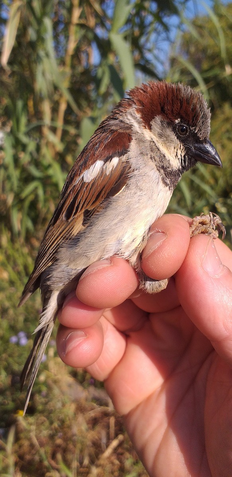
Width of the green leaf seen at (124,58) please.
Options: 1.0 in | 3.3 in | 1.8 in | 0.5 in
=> 1.0 in
